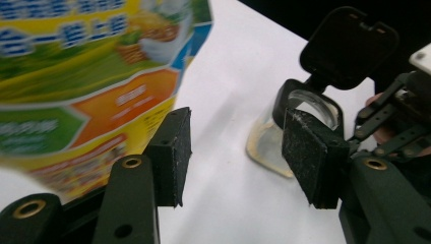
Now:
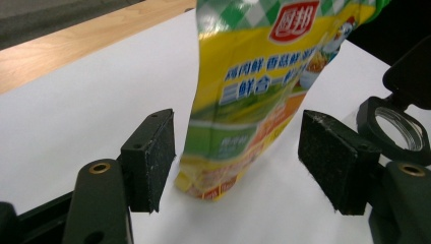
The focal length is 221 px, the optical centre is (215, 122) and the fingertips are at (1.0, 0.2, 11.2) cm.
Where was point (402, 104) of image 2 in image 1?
[320, 85]
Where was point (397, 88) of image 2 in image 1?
[315, 69]
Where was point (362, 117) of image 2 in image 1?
[278, 100]
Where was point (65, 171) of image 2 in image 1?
out of view
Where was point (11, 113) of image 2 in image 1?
out of view
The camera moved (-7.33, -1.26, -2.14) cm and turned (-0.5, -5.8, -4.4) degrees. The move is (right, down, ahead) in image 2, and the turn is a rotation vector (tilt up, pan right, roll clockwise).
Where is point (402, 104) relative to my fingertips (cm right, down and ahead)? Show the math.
In image 1: (320, 85)
Lens distortion: small
With the camera's turn undone = (320, 85) rotated by (0.5, 5.8, 4.4) degrees = (352, 90)
Disparity in x = 352 − 402 = -50 px
Pixels from centre = 352 − 215 = 137 px
Depth = (focal length × move right − pixels from centre × move ahead) / disparity = (221 × (-7.33) − 137 × (-2.14)) / (-50) = (-1619.93 − (-293.18)) / (-50) = -1326.75 / (-50) = 26.5 cm
Right of the camera ≈ 22.6 cm
Down from the camera ≈ -2.2 cm
Offset = (right, down, depth) − fingertips = (22.6, -2.2, 26.5) − (1.0, 0.2, 11.2) = (21.6, -2.4, 15.3) cm
Is that point where the fingertips would close? no
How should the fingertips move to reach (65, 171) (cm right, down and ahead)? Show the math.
In image 1: out of view, so can't triangulate
Depth ≈ 19.5 cm
Right of the camera ≈ -13.4 cm
Down from the camera ≈ 4.4 cm
Offset = (right, down, depth) − fingertips = (-13.4, 4.4, 19.5) − (1.0, 0.2, 11.2) = (-14.4, 4.2, 8.3) cm
Is that point where the fingertips would close? no
